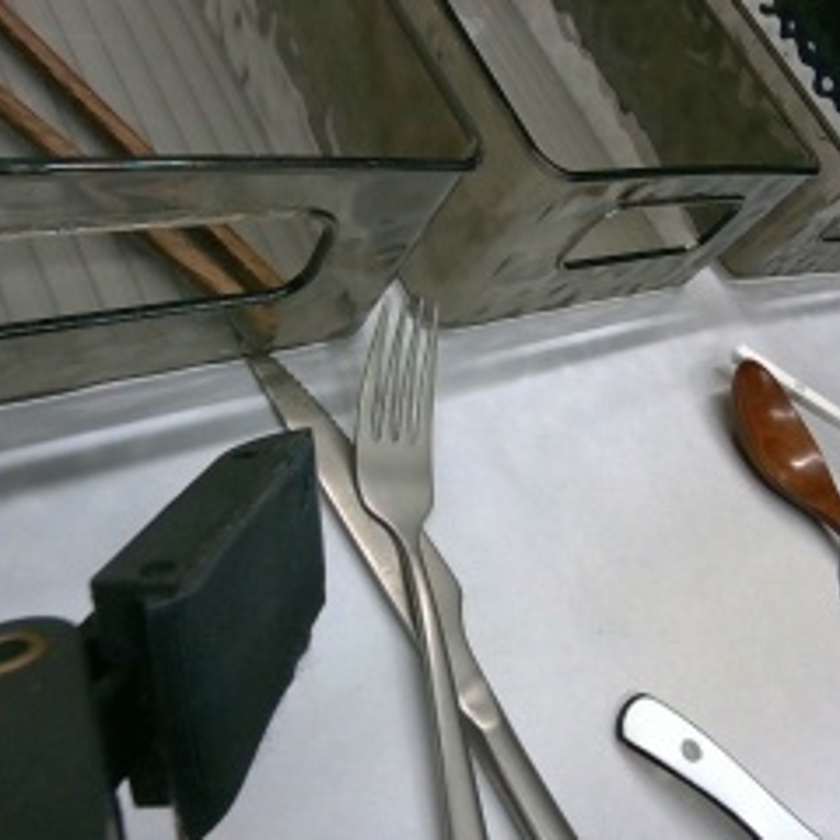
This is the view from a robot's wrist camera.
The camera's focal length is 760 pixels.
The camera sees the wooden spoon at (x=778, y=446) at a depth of 30.0 cm.
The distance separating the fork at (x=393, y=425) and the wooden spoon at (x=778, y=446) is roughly 15.9 cm.
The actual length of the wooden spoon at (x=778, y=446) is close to 7.0 cm.
